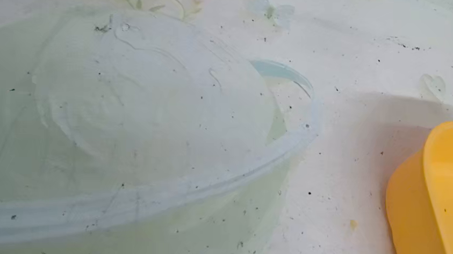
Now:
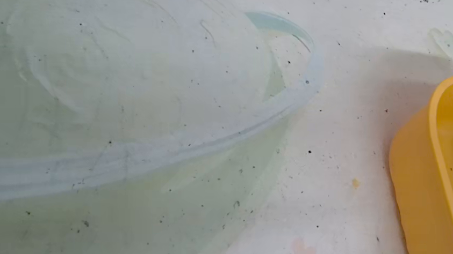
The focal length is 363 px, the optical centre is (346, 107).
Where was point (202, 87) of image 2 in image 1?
[209, 131]
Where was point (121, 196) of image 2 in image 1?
[131, 238]
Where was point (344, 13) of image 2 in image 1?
[341, 61]
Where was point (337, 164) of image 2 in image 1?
[335, 205]
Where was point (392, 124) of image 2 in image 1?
[388, 166]
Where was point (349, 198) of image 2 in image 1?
[347, 238]
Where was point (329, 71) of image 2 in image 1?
[328, 115]
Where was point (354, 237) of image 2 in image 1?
out of view
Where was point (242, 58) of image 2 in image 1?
[247, 103]
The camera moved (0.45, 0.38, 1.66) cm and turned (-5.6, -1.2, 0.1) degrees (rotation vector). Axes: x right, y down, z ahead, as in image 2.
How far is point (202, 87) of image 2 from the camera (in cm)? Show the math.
Same point in image 1: (209, 131)
Lens distortion: small
Corrected for the turn = (209, 131) rotated by (5.6, 1.2, -0.1) degrees = (218, 96)
Parallax in x = 218 − 202 = 16 px
Pixels from centre = 218 − 346 = -128 px
Depth = (focal length × move right − pixels from centre × move ahead) / parallax = (363 × 0.45 − (-128) × 1.66) / 16 = (163.35 − (-212.48)) / 16 = 375.83 / 16 = 23.5 cm
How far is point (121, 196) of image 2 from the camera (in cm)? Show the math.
Same point in image 1: (131, 238)
Lens distortion: small, but non-square pixels can throw off triangulation
Depth ≈ 18.8 cm
